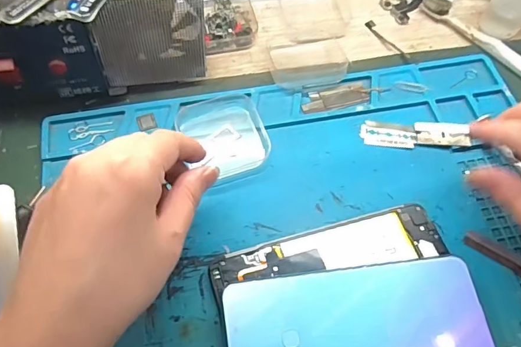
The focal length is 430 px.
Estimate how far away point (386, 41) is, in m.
0.391
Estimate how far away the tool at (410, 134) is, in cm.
33.3
